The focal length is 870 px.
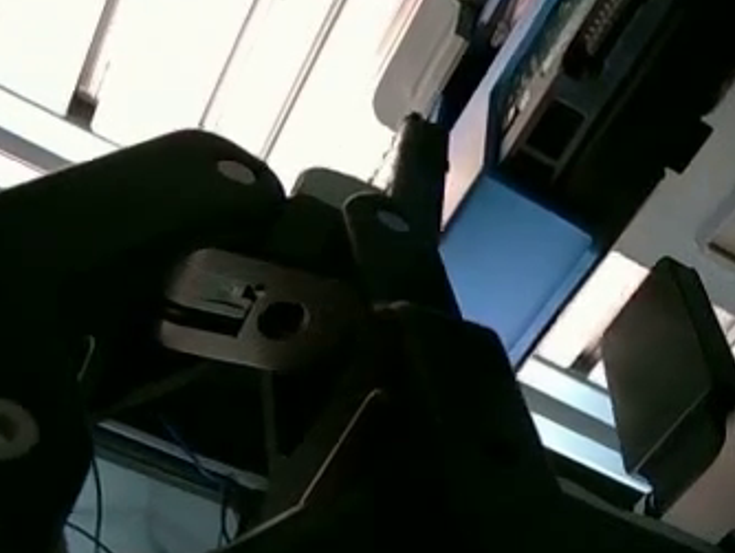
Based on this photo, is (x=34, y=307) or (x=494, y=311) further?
(x=494, y=311)

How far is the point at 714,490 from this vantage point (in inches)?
4.08

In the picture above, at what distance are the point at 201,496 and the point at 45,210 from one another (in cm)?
127.2

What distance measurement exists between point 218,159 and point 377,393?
3.8 centimetres

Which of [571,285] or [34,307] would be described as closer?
[34,307]

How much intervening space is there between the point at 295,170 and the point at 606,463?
0.561ft

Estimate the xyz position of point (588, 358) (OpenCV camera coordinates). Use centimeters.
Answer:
(8.5, 3.1, 32.5)

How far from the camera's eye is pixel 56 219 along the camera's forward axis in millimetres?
92

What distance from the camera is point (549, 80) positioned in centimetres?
12.4

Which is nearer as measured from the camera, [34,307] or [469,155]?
[34,307]

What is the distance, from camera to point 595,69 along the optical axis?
0.395 ft

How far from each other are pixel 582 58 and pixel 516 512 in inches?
2.85

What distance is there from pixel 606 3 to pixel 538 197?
2.9cm

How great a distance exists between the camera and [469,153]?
0.148m

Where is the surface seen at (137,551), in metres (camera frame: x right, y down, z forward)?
(-0.355, 0.430, 1.398)

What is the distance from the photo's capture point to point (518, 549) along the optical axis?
2.72 inches

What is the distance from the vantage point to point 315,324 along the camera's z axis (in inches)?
4.10

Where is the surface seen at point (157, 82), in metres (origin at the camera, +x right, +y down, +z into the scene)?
(-0.067, -0.062, 0.293)

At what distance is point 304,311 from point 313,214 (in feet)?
0.049

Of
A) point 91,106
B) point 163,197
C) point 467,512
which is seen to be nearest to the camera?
point 467,512

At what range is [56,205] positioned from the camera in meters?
0.094

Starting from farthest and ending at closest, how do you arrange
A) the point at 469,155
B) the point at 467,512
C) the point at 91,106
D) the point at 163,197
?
the point at 91,106, the point at 469,155, the point at 163,197, the point at 467,512

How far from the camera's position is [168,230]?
0.097 meters
